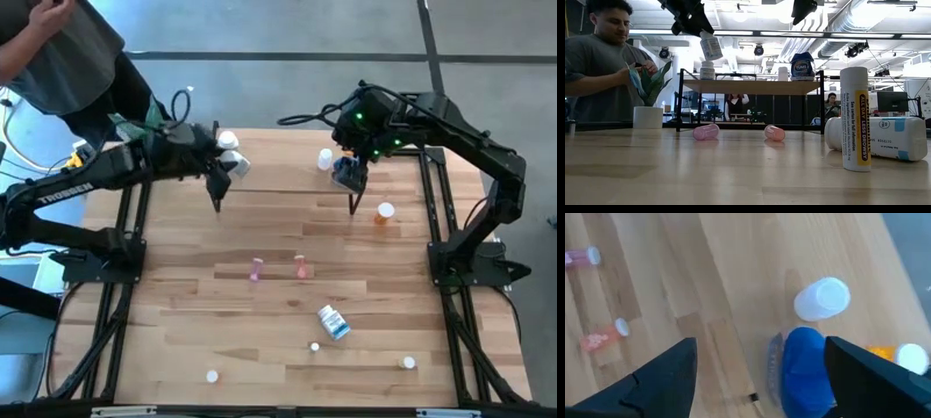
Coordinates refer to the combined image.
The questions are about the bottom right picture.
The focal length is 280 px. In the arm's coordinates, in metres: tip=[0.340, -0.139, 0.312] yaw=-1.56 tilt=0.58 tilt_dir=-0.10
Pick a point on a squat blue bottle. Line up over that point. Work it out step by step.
Squat blue bottle: at (804, 373)
Spot straight below the gripper: (730, 358)
Offset right in the picture ≈ 0.041 m
Offset up in the picture ≈ -0.012 m
Picture right, in the arm's axes = (cos(yaw), sin(yaw)) = (cos(-1.56), sin(-1.56)) = (0.011, -1.000)
Picture up, in the arm's axes = (-sin(yaw), cos(yaw)) = (1.000, 0.011)
Move = offset right · picture right + offset up · picture up = 0.041 · (0.011, -1.000) + (-0.012) · (1.000, 0.011) = (-0.012, -0.041) m
Target = tip + move = (0.340, -0.139) + (-0.012, -0.041) = (0.328, -0.180) m
Distance to move = √((-0.012)² + (-0.041)²) = 0.043 m
Lined up to begin with (within 0.02 m)? 0.043 ≥ 0.02, so no
